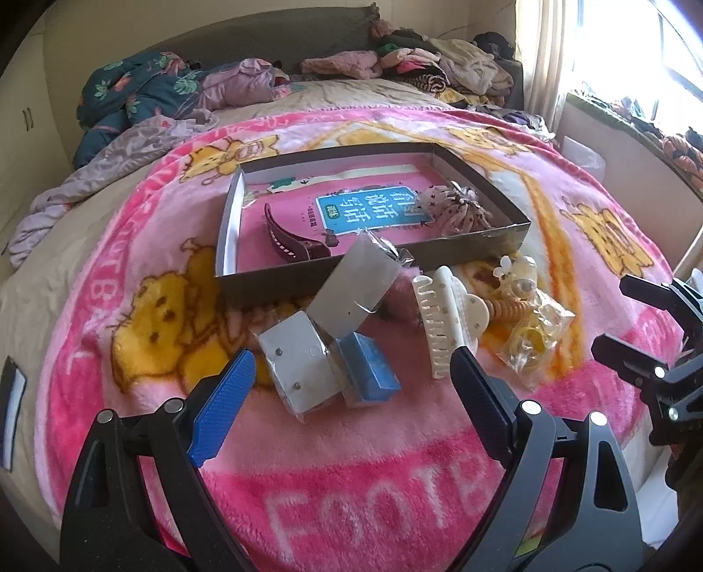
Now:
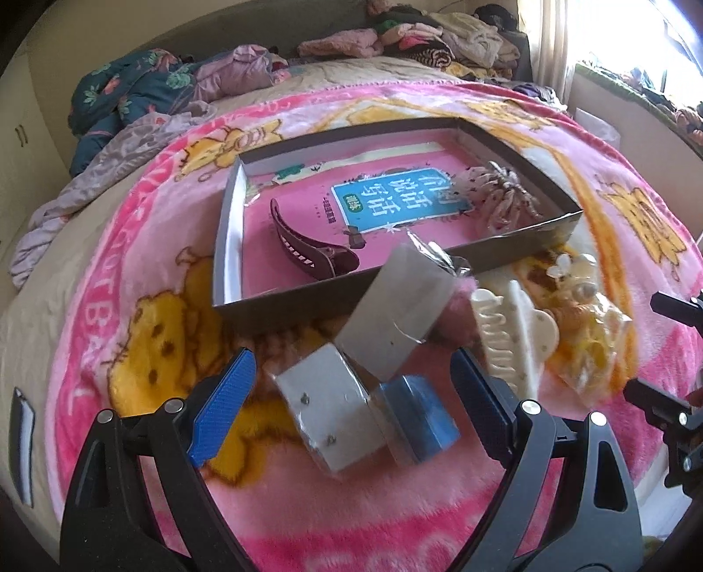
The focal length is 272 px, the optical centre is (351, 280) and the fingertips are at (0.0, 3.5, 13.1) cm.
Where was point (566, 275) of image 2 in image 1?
[507, 274]
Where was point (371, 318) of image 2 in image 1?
[334, 293]
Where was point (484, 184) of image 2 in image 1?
[443, 200]
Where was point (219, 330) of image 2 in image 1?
[215, 302]
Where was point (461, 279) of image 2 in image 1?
[405, 267]
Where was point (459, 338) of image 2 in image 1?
[404, 314]
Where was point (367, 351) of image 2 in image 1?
[329, 318]
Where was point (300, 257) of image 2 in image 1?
[285, 250]
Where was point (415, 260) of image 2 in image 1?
[370, 250]
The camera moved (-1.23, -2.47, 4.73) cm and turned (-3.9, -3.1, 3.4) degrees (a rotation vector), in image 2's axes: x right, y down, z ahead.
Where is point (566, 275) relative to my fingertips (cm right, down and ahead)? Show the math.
Match in image 1: (507, 274)
Lens distortion: too large to triangulate
Depth by eye ≈ 15.4 cm
Right of the camera ≈ 16.0 cm
Down from the camera ≈ -0.4 cm
From the fingertips = (right, down, depth) - fingertips = (16.0, -0.4, 15.4) - (0.0, 3.5, 13.1) = (16.0, -3.9, 2.3) cm
Between the fingers? no
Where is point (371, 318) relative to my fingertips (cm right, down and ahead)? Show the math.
Match in image 1: (334, 293)
Lens distortion: small
With the camera's turn undone = (334, 293) rotated by (3.9, 3.1, -3.4) degrees = (349, 275)
Shift in y = 275 - 318 = -43 px
Pixels from centre = 275 - 280 = -5 px
Depth = (focal length * move down - pixels from centre * move ahead) / shift = (272 * (-2.47) - (-5) * 4.73) / (-43) = (-671.84 - (-23.65)) / (-43) = -648.19 / (-43) = 15.1 cm
Right of the camera = (x - centre x) * depth / focal length = (371 - 351) * 15.1 / 272 = 1.1 cm
Down from the camera = (y - centre y) * depth / focal length = (318 - 280) * 15.1 / 272 = 2.1 cm
From the fingertips = (right, down, depth) - fingertips = (1.1, 2.1, 15.1) - (0.0, 3.5, 13.1) = (1.1, -1.4, 2.0) cm
Between the fingers? no
